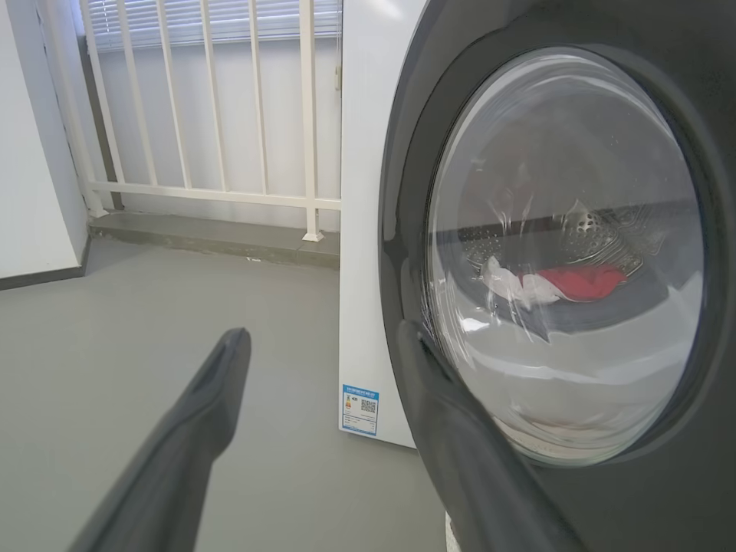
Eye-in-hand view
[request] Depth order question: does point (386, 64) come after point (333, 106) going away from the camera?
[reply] No
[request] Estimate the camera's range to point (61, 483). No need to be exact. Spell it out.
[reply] Five hundred forty-six millimetres
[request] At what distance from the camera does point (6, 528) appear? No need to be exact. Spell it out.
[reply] Four hundred seventy-three millimetres
